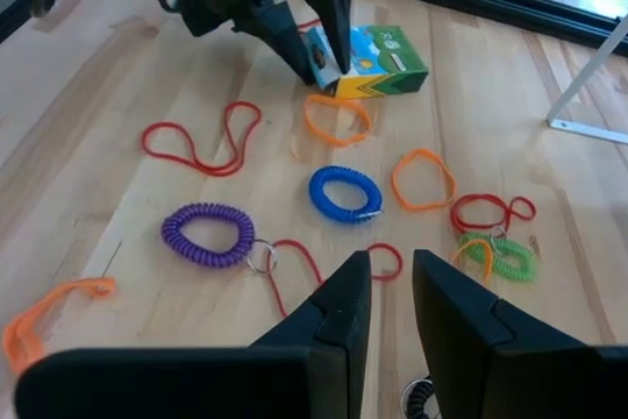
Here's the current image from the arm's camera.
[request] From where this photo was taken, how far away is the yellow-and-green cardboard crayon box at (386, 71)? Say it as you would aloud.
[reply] thirty-five centimetres
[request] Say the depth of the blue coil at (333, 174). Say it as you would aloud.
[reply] twenty-nine centimetres
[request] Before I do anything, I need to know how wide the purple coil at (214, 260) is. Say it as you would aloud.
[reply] six centimetres
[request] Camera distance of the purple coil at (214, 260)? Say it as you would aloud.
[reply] twenty-three centimetres
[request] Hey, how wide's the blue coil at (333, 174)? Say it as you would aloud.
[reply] five centimetres
